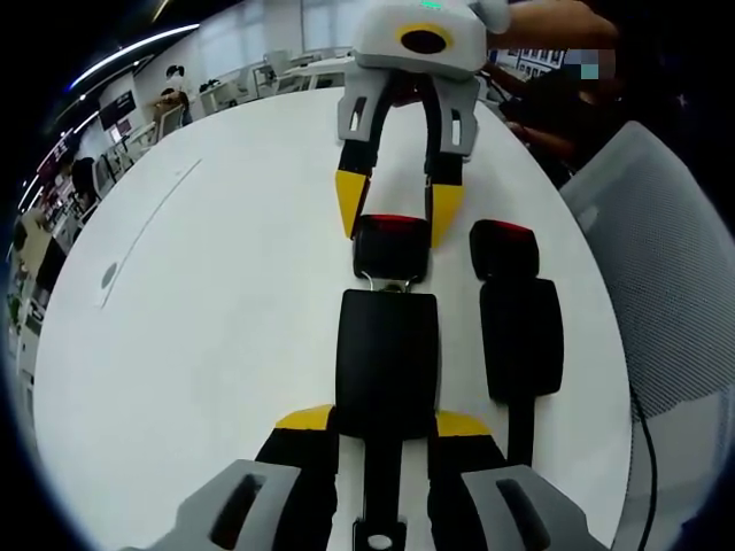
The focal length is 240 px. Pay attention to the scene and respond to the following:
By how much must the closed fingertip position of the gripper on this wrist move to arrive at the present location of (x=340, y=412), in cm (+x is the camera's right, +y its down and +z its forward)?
(-2.2, -0.3, -1.2)

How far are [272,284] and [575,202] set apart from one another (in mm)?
381

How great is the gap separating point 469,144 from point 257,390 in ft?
0.701

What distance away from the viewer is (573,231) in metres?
0.214

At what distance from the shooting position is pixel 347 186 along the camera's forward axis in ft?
0.510

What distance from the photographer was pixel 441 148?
0.465 feet

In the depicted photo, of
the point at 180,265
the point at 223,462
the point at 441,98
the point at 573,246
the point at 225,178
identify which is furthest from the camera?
the point at 225,178

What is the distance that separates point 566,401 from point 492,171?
0.873ft

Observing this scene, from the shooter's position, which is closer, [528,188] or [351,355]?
[351,355]

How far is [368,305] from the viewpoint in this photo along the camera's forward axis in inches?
4.91

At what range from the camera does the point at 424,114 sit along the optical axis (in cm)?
35.8

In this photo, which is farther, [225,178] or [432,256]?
[225,178]

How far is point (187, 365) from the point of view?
0.429ft

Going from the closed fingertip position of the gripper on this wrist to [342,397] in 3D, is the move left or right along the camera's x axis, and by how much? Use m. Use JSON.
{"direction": "left", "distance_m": 0.021}

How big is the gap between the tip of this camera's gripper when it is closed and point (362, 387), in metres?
0.021

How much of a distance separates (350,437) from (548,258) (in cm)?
22.0

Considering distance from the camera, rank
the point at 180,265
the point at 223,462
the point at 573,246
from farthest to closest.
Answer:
1. the point at 573,246
2. the point at 180,265
3. the point at 223,462

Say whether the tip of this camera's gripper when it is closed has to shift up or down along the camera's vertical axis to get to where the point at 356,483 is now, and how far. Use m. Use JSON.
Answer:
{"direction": "down", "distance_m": 0.046}

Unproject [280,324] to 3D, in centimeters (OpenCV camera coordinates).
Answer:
(-6.5, 2.0, 15.1)

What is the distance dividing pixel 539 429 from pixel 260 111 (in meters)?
0.700

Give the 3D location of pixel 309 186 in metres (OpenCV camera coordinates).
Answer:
(-0.071, -0.109, 0.225)

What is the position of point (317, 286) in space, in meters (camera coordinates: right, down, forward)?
(-0.043, -0.005, 0.167)

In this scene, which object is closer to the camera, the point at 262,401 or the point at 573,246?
the point at 262,401

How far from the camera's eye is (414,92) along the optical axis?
14.9 centimetres

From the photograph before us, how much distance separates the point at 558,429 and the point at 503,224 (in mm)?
157

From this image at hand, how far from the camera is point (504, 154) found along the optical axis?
0.953 feet

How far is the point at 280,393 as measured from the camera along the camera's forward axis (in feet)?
0.424
